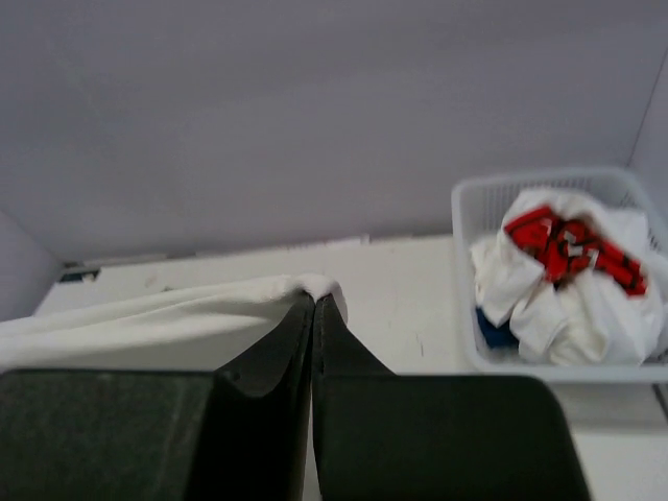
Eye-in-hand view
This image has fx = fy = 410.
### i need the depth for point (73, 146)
Depth: 71.8 centimeters.

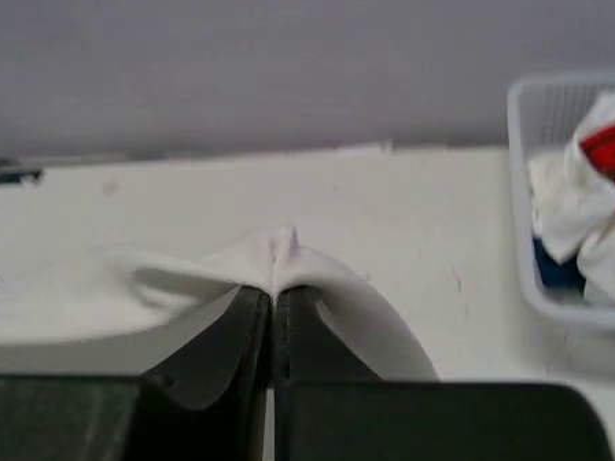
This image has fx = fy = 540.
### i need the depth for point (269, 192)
Depth: 81.2 centimeters.

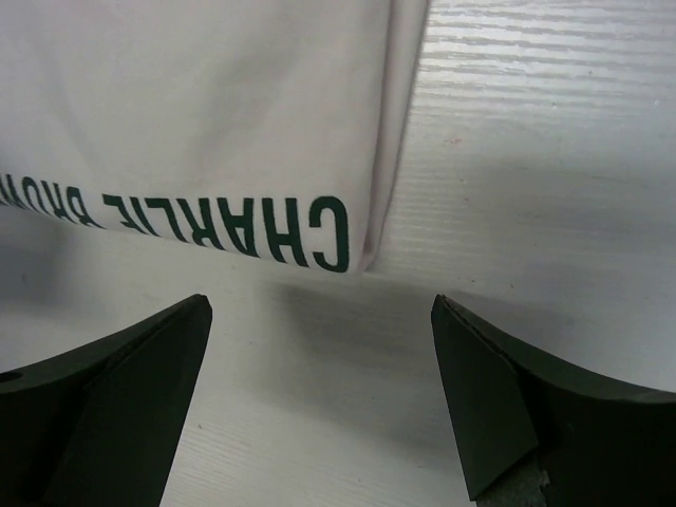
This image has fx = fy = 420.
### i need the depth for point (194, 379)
Depth: 13.4 centimeters.

